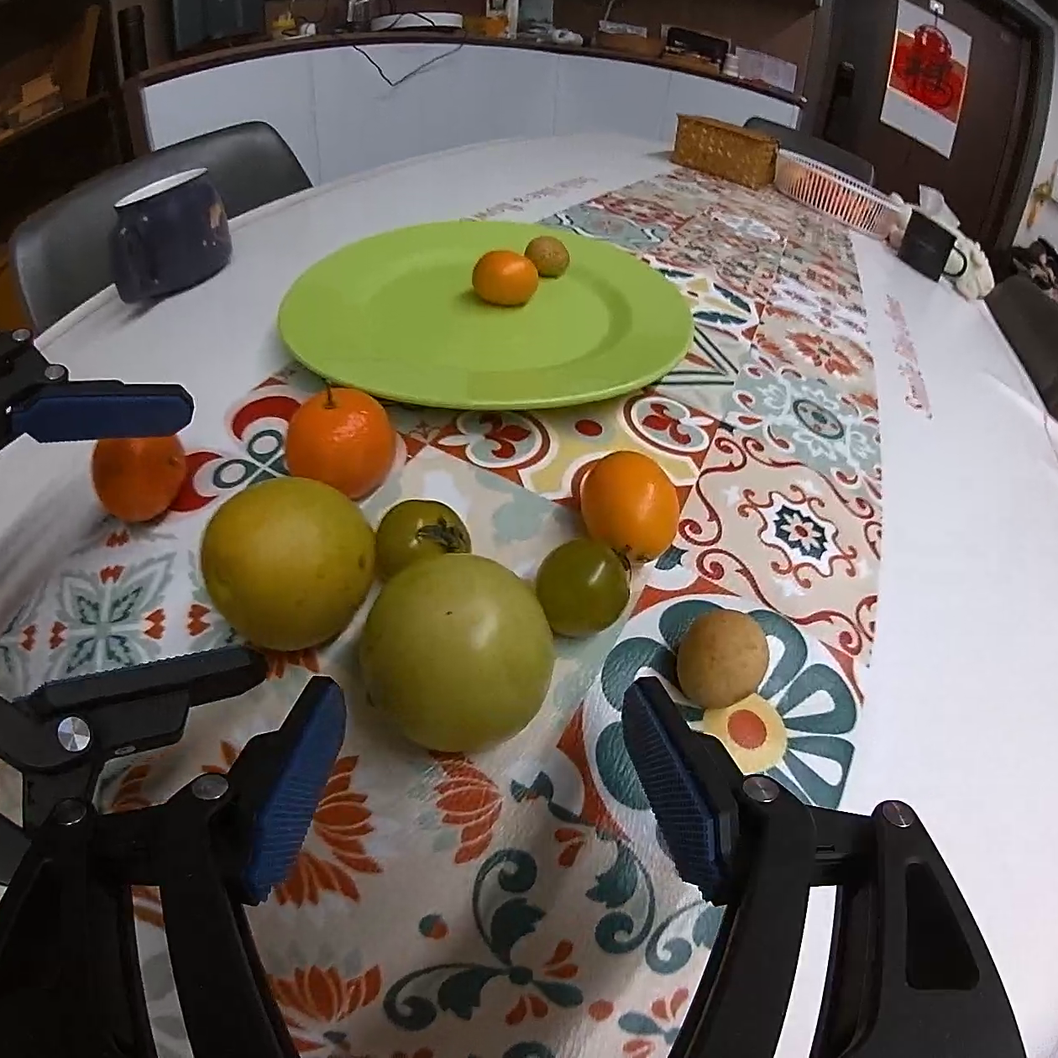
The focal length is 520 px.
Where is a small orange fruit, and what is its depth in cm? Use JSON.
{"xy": [505, 276], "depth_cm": 25.0}
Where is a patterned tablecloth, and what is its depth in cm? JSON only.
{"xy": [794, 503], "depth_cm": 19.5}
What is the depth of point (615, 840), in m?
0.121
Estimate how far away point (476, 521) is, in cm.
18.4
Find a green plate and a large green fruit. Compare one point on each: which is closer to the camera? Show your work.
Green plate: at (391, 335), depth ≈ 24.9 cm
Large green fruit: at (456, 652), depth ≈ 11.0 cm
Comparison: 11.0 < 24.9
Answer: large green fruit
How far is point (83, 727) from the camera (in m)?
0.073
